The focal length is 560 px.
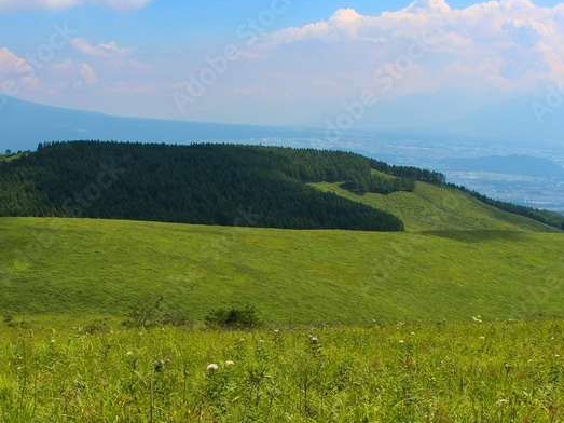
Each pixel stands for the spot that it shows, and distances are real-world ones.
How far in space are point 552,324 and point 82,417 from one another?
15315mm

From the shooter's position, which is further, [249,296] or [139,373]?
[249,296]

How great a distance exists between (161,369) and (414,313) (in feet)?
242

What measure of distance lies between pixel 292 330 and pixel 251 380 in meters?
10.2

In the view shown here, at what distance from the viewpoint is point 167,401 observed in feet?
17.5

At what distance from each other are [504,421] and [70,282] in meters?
74.9

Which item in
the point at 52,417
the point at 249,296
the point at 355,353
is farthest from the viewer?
the point at 249,296

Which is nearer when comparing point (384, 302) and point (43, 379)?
point (43, 379)

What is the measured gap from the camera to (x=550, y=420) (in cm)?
498

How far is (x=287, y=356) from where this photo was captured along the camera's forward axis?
8402 mm

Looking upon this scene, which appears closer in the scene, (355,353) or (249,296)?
(355,353)

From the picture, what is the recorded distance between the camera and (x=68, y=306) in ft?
218

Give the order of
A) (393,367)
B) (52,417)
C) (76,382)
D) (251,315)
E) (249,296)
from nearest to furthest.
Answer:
(52,417), (76,382), (393,367), (251,315), (249,296)

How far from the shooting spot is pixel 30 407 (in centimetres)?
513

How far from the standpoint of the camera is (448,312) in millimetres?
77591

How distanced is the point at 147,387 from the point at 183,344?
14.5ft

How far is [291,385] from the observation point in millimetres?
6409

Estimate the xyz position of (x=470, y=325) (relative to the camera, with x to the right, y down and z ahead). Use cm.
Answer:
(626, 381, 1800)

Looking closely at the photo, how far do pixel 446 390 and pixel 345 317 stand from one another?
65.5 metres

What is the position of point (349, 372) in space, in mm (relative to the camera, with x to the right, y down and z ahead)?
(896, 2137, 7130)

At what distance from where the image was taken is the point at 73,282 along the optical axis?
240ft

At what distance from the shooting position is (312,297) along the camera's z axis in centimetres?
7596

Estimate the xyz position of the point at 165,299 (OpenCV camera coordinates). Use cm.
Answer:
(-1452, 1124, 6942)
